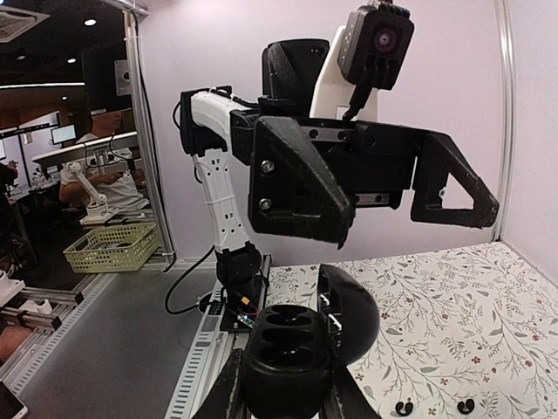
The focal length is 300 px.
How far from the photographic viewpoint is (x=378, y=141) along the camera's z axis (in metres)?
0.180

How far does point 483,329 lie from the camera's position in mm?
445

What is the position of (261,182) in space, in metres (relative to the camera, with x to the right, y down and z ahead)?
(-0.009, -0.014, 0.157)

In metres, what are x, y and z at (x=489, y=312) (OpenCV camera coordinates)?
(0.432, 0.214, 0.483)

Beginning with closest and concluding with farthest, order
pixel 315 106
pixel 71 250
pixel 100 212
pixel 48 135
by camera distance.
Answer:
pixel 315 106 → pixel 71 250 → pixel 100 212 → pixel 48 135

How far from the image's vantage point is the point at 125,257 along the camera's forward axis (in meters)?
0.799

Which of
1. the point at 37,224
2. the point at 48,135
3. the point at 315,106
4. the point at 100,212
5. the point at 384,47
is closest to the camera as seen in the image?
the point at 384,47

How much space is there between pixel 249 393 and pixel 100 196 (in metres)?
1.377

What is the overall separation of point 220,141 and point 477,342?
605mm

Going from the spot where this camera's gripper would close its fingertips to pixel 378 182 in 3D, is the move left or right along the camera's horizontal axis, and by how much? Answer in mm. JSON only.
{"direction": "right", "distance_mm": 68}

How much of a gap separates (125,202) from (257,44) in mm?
1132

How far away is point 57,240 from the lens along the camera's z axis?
3118 mm

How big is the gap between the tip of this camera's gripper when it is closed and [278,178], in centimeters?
9.2

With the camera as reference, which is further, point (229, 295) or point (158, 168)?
point (158, 168)

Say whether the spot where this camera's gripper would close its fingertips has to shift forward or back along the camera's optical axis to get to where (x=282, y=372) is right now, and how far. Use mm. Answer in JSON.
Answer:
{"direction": "back", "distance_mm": 25}

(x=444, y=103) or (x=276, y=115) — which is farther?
(x=444, y=103)

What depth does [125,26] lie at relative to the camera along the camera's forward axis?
60.3 centimetres

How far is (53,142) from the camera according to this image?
10.656ft

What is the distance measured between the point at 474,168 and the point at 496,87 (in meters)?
0.251

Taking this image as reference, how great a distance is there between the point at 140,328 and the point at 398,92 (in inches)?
32.59

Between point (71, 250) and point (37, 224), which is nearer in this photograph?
point (71, 250)

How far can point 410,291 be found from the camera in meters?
0.604

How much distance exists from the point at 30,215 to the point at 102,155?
3.257 metres

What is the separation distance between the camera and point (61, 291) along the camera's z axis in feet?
2.167

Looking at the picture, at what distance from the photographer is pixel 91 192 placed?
1161 mm

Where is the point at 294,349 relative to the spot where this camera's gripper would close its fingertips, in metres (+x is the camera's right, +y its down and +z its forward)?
(0.003, -0.009, -0.009)

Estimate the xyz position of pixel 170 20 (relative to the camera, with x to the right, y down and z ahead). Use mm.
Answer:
(-282, -481, 626)
